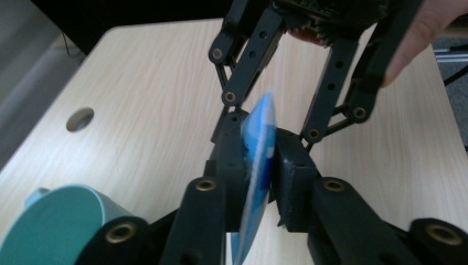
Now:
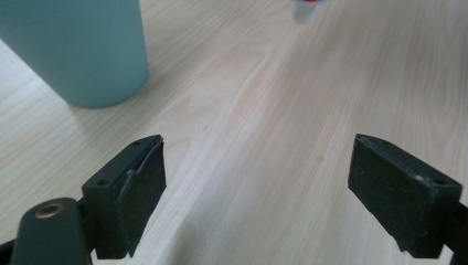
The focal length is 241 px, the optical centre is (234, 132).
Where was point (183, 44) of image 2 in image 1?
[174, 196]
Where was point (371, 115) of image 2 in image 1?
hidden
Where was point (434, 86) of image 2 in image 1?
[378, 146]
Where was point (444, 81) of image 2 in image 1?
[385, 135]
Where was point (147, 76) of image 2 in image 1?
hidden
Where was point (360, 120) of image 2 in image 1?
hidden
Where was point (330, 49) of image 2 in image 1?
hidden
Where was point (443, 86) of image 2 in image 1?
[385, 142]
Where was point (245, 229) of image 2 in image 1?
out of view
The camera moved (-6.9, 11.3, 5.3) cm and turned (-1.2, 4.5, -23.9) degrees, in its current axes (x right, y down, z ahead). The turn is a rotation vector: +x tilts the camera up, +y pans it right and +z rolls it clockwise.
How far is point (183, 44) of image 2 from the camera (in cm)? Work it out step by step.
Match in image 1: (174, 196)
Lens distortion: small
Corrected for the turn = (174, 196) rotated by (1.2, -4.5, 23.9) degrees = (134, 158)
Disparity in y = 158 - 44 = 114 px
Pixels from centre = 158 - 132 = 26 px
Depth = (focal length · move down - pixels from centre · move ahead) / disparity = (241 · 11.3 - 26 · 5.3) / 114 = (2723.3 - 137.8) / 114 = 2585.5 / 114 = 22.7 cm
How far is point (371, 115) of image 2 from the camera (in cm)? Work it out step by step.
Match in image 1: hidden, so can't triangulate
Depth by eye ≈ 19.8 cm
